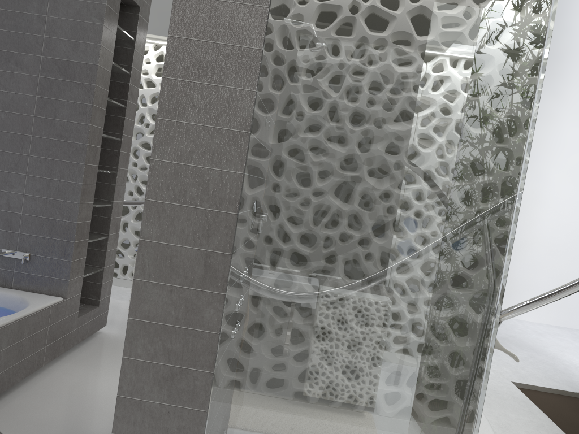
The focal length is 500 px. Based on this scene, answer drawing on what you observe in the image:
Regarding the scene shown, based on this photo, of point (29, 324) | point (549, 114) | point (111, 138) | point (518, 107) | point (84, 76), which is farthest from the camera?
point (549, 114)

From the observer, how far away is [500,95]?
5.17 ft

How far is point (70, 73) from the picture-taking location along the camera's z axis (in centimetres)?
335

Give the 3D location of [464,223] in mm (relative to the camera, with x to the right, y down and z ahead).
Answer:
(558, 21, 1600)

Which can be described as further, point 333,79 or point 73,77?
point 73,77

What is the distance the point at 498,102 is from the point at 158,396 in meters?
1.46

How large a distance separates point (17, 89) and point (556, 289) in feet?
11.6

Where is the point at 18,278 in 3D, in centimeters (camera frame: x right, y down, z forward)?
(-185, 42, 343)

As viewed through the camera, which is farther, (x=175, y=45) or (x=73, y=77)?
(x=73, y=77)

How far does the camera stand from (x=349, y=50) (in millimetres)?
1591

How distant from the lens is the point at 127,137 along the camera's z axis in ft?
13.2

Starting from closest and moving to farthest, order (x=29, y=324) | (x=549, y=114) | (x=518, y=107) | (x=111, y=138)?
(x=518, y=107) < (x=29, y=324) < (x=111, y=138) < (x=549, y=114)

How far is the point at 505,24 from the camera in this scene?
1.56m

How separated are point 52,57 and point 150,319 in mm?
2464

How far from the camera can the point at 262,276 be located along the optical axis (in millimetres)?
1639

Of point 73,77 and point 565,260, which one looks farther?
point 565,260

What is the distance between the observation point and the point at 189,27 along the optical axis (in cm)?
161

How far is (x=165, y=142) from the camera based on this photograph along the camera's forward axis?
1629 mm

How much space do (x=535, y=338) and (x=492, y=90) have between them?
6.71m

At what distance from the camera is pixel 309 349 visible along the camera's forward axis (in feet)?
5.39

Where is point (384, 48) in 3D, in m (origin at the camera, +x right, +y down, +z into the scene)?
(0.30, -0.53, 1.58)

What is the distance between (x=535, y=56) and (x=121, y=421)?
5.88ft

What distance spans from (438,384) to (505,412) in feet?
10.3
